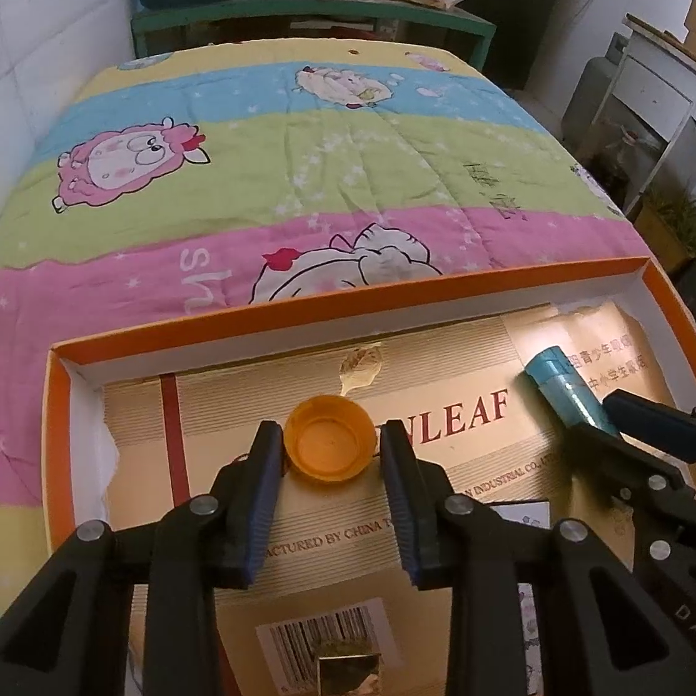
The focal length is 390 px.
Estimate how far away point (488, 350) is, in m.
0.159
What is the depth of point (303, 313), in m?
0.130
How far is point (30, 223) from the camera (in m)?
0.181
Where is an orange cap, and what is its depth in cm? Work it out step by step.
Position in the image: (330, 441)
Edge pixels: (328, 394), (333, 484)
Span in pixels = √((333 - 328)² + (484 - 394)²) = 90 px
Physical span ≈ 3.0 cm
Distance from the camera = focal length · physical span / span in pixels = 390 · 3.0 / 90 = 13.0 cm
